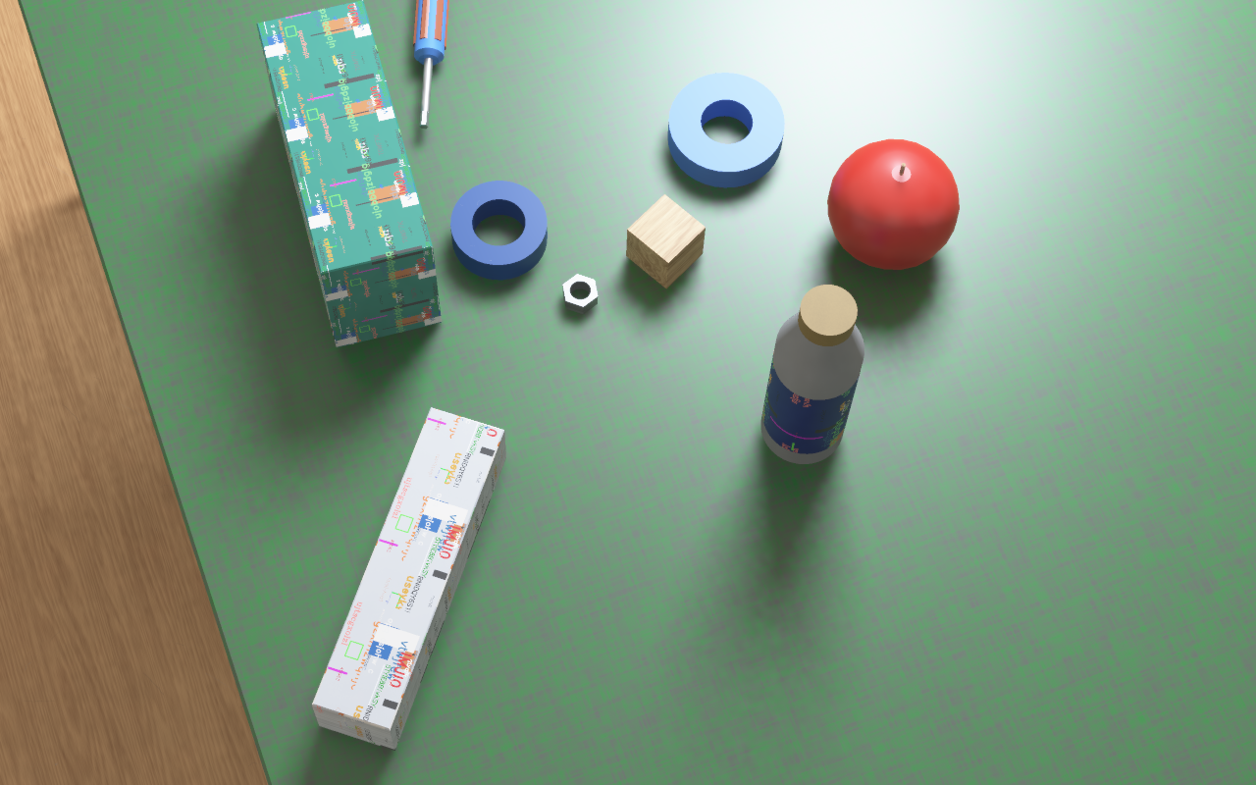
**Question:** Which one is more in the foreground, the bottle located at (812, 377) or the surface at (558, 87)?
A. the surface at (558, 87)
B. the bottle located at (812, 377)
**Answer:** B

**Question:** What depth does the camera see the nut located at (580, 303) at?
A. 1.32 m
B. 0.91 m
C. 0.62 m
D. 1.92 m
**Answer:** A

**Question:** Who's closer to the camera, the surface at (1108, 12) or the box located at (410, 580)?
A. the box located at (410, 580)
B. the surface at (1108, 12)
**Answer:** A

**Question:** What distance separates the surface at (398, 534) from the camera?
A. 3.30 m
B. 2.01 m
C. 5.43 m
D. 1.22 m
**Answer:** D

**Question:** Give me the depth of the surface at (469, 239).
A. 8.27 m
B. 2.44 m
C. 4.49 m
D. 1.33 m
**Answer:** D

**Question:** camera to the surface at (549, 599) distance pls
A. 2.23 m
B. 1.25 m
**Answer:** B

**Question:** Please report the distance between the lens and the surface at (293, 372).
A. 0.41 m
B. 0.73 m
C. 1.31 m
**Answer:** C

